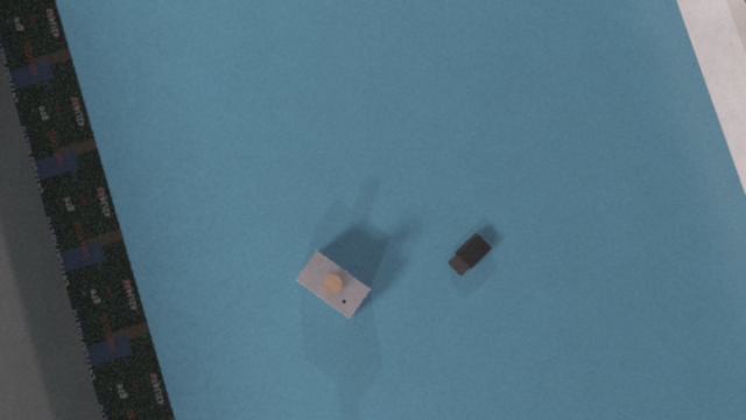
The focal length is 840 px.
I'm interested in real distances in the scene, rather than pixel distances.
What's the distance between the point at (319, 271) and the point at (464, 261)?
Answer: 17.5 cm
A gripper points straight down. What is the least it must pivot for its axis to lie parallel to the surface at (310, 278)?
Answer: 90 degrees
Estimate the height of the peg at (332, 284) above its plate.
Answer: 3.6 cm
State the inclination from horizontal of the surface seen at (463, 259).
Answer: 6 degrees
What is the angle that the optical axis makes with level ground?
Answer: 84 degrees
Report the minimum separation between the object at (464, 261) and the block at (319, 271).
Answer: 9.9 cm
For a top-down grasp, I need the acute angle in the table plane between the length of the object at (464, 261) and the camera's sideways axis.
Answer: 44 degrees
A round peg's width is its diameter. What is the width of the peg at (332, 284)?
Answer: 2.1 cm
